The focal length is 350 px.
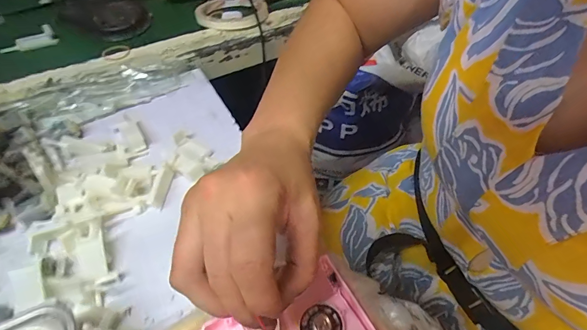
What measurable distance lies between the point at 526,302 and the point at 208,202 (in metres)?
0.251

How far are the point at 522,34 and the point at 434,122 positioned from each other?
0.255 feet

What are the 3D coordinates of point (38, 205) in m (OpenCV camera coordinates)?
(-0.213, 0.034, 0.312)

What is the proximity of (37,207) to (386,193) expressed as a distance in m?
0.342

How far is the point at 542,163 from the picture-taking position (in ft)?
0.579

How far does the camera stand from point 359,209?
403mm

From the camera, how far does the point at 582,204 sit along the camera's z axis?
0.165 metres

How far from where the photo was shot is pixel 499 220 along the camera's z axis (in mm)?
210

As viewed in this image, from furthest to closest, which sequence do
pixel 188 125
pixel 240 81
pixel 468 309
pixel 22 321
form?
pixel 240 81, pixel 188 125, pixel 468 309, pixel 22 321

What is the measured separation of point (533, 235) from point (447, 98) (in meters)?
0.100

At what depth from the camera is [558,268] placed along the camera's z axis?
0.183m

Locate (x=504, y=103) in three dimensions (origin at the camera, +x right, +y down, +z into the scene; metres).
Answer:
(0.124, -0.037, 0.195)

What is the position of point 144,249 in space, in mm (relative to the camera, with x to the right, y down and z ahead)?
(-125, 71, 309)

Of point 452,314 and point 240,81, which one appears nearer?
point 452,314

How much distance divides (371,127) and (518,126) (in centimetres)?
56.2

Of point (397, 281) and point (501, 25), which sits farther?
point (397, 281)

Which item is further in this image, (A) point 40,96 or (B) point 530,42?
(A) point 40,96

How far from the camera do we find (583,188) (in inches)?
6.40

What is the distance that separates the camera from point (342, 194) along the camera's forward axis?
437mm

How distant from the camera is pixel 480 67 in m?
0.205

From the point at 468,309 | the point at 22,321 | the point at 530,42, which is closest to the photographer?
the point at 530,42

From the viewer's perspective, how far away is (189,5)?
535mm

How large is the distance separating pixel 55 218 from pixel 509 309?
1.262ft
